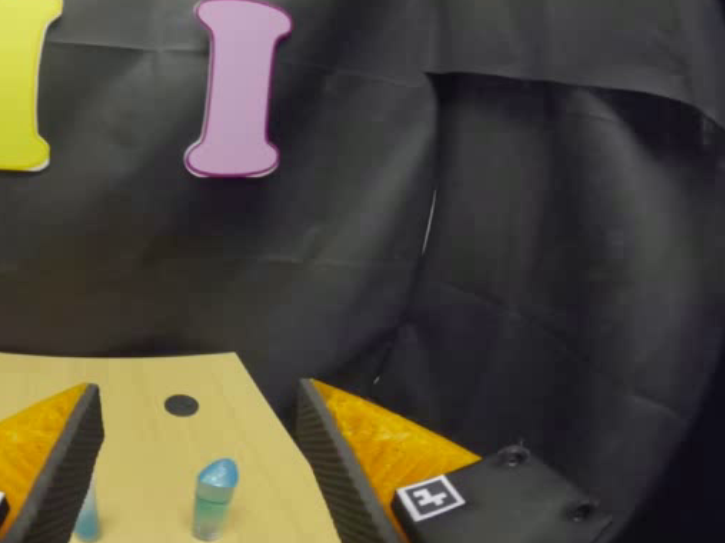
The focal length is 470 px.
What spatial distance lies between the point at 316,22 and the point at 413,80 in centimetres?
27.6

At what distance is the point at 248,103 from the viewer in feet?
2.291

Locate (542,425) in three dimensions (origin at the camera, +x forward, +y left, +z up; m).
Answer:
(0.875, -0.398, -0.352)

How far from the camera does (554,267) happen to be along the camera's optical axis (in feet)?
2.801

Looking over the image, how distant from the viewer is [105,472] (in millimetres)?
505

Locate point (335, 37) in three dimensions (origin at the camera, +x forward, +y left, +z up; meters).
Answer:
(0.774, 0.020, 0.481)

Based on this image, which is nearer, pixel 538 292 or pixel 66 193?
pixel 66 193

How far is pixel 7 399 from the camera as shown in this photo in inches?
21.49

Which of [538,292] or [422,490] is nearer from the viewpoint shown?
[422,490]

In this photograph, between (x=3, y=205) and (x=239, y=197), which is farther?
(x=239, y=197)

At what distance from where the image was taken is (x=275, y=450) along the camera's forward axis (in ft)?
2.191

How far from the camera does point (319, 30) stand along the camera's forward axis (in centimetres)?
74.1

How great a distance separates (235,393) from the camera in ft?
2.550

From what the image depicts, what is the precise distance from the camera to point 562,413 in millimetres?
840

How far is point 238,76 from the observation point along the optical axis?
0.671 m

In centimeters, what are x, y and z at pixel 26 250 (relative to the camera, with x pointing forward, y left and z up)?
(58.9, 50.9, 2.8)

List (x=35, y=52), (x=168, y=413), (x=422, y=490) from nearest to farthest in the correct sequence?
(x=422, y=490)
(x=35, y=52)
(x=168, y=413)

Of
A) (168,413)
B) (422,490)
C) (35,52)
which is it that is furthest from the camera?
(168,413)

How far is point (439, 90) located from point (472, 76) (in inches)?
3.60

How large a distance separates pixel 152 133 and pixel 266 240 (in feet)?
0.993

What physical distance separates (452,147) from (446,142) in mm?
21

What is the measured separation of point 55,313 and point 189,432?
32.2cm

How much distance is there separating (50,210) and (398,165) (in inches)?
26.69
